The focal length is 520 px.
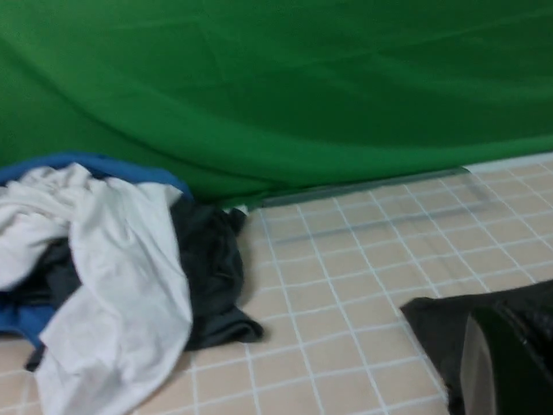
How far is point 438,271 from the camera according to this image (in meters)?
0.52

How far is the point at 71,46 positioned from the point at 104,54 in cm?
3.4

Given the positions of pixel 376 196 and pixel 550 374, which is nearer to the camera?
pixel 550 374

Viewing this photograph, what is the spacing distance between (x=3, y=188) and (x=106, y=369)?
0.28 metres

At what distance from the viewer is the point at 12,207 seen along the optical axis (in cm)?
55.5

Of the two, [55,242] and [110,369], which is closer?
[110,369]

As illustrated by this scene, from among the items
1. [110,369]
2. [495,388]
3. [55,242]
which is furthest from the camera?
[55,242]

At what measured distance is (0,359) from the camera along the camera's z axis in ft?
1.65

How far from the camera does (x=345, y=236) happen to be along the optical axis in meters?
0.59

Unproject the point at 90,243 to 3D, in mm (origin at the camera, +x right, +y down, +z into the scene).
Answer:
(-172, 34, 497)

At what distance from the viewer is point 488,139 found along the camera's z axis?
26.73 inches

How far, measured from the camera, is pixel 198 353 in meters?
0.47

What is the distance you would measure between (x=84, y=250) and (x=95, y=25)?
9.41 inches

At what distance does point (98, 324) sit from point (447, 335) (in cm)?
29.8

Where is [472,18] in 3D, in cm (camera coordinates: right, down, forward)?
(22.2, -21.4, 58.2)

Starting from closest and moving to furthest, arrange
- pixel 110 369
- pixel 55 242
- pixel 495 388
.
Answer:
1. pixel 495 388
2. pixel 110 369
3. pixel 55 242

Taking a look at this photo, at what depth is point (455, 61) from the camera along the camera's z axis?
611mm

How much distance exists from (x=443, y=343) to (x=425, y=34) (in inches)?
13.86

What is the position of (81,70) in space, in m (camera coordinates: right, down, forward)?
(-0.210, -0.148, 0.581)

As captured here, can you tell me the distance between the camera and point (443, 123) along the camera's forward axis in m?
0.66

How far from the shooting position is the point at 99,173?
0.60 meters

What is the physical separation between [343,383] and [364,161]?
320mm

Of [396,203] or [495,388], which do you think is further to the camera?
[396,203]
